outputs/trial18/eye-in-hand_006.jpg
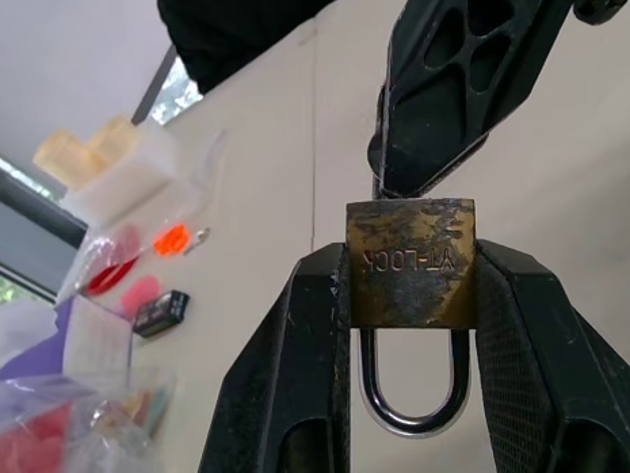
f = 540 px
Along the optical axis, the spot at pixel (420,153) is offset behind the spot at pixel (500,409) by 2.6 cm.
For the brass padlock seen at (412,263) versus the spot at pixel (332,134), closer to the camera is the brass padlock seen at (412,263).
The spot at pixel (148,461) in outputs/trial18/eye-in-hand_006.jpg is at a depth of 32.2 cm.
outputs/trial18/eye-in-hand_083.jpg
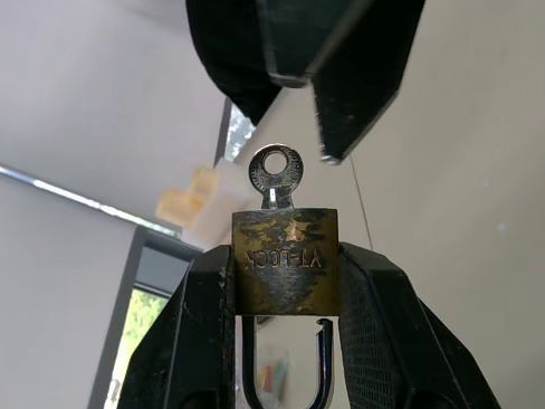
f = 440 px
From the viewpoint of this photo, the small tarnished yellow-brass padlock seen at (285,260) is 9.4 cm away.
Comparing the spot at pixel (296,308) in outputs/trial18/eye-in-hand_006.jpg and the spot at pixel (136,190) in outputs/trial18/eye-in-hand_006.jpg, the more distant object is the spot at pixel (136,190) in outputs/trial18/eye-in-hand_006.jpg.
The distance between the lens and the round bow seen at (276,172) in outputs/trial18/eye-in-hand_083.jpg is 11.1 cm.
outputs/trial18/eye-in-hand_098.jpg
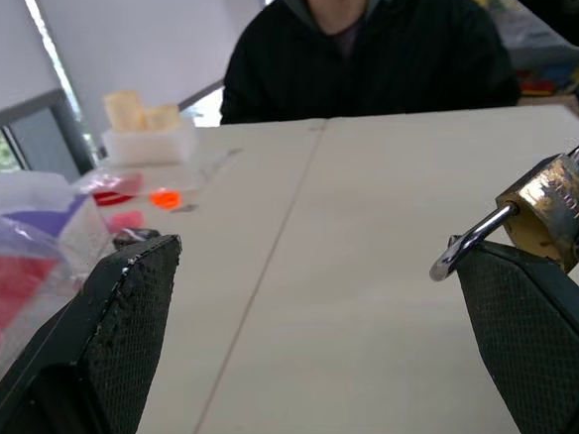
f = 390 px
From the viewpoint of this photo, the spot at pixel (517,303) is 7.5 cm away.
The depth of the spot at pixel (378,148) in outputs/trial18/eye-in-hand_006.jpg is 10.6 cm.
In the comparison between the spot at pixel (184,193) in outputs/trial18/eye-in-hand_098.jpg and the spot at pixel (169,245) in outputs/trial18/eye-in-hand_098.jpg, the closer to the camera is the spot at pixel (169,245) in outputs/trial18/eye-in-hand_098.jpg.
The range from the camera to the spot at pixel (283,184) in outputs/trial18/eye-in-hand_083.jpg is 10.9 cm.
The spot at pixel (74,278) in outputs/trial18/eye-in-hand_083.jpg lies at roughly 80.8 cm from the camera.
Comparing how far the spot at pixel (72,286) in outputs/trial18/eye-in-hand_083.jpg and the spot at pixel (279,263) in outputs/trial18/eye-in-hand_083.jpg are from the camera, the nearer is the spot at pixel (279,263) in outputs/trial18/eye-in-hand_083.jpg.
